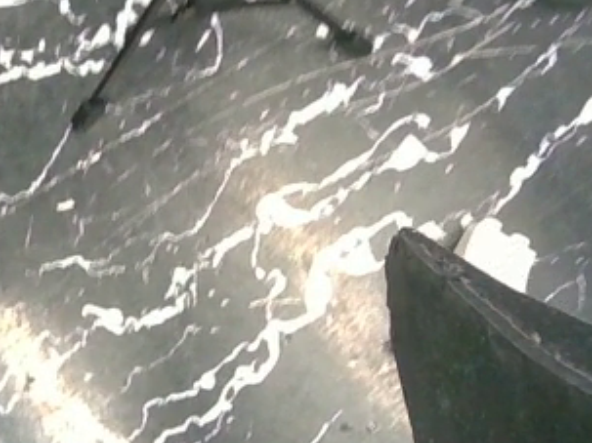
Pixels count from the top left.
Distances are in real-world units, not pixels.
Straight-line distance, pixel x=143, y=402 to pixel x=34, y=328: 6.6 cm.
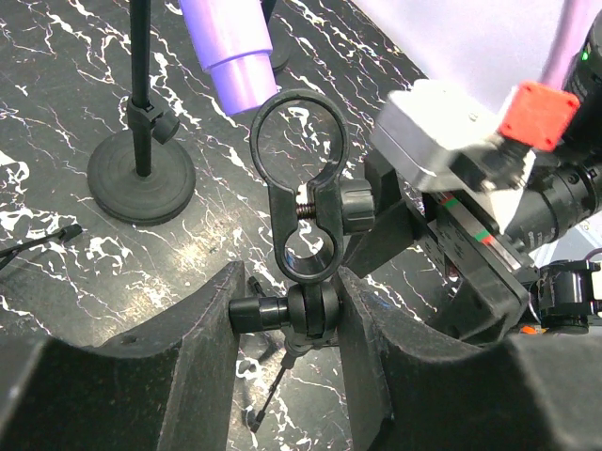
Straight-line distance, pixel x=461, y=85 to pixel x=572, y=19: 60.1 cm.
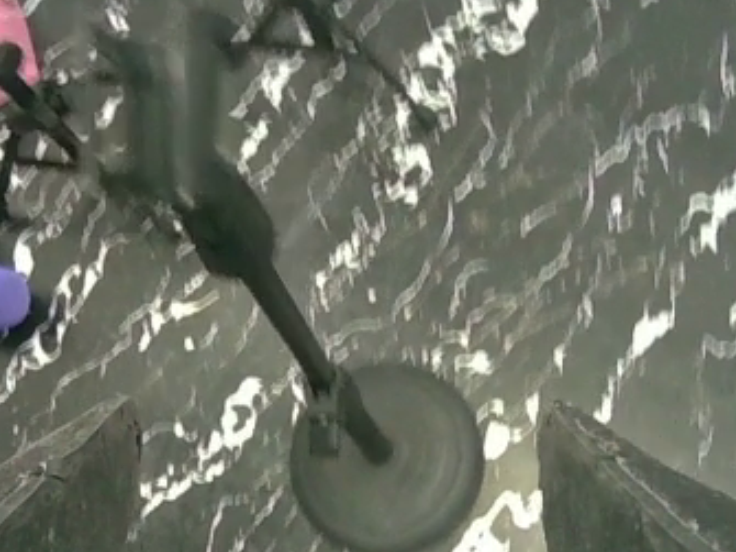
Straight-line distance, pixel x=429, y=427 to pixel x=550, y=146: 20.4 cm.
